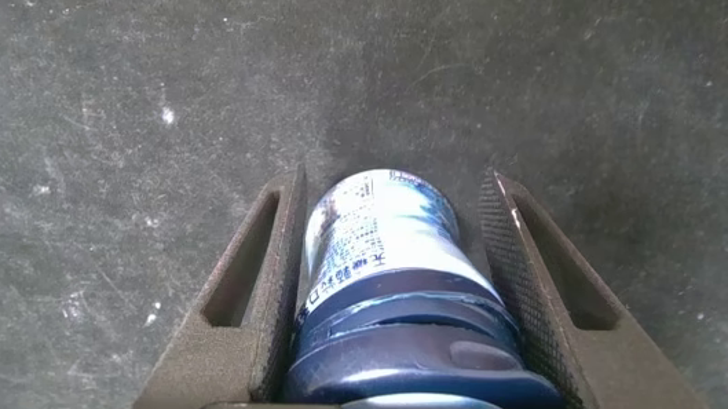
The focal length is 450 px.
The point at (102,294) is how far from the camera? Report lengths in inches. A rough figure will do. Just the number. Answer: 6
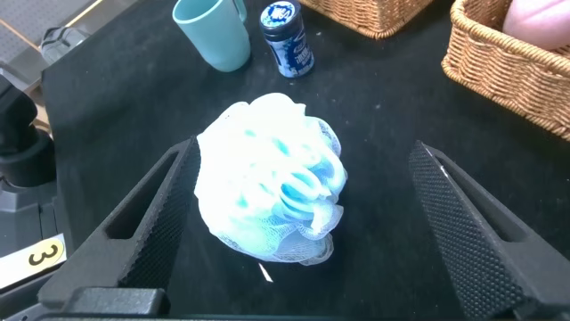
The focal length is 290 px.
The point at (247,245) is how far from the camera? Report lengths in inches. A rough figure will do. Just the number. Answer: 8
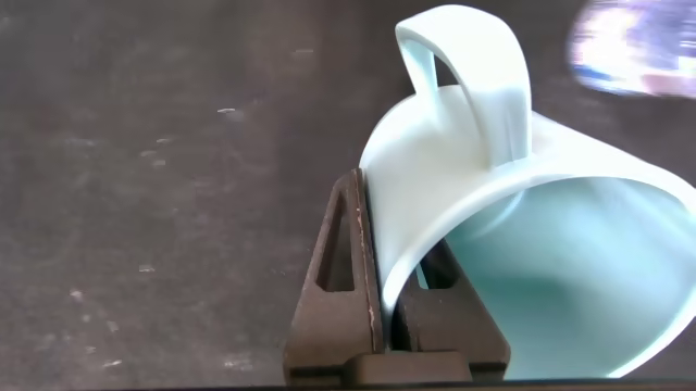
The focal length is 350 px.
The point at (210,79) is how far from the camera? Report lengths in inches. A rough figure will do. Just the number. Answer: 6
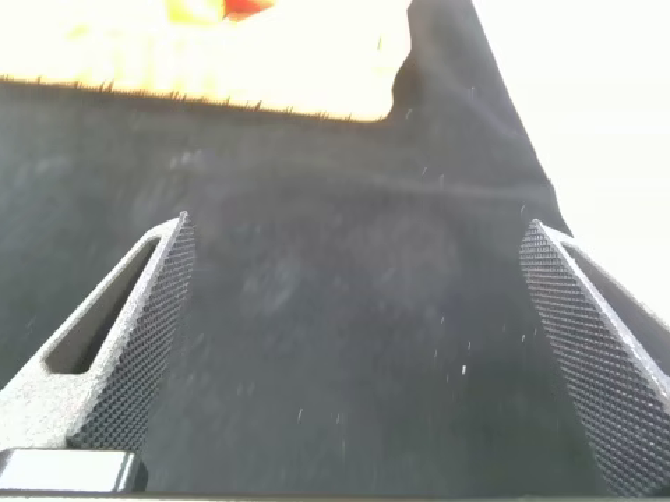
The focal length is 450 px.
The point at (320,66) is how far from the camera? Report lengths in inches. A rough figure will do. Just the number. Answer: 16
